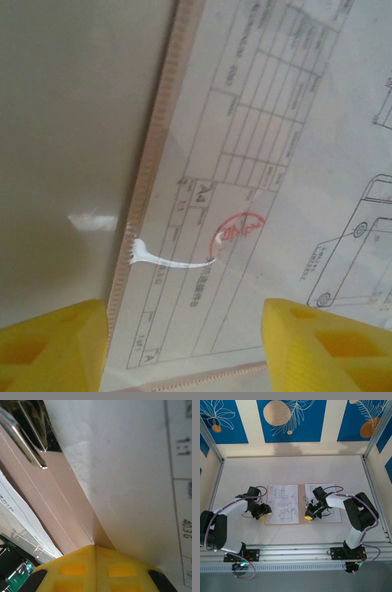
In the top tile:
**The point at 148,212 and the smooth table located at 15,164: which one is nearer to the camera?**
the smooth table located at 15,164

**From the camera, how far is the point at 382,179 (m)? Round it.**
0.14 m

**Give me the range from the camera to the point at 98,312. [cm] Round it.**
8 cm

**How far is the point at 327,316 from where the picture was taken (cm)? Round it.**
8 cm

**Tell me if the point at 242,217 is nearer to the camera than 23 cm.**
yes

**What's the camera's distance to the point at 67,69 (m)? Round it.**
0.07 m

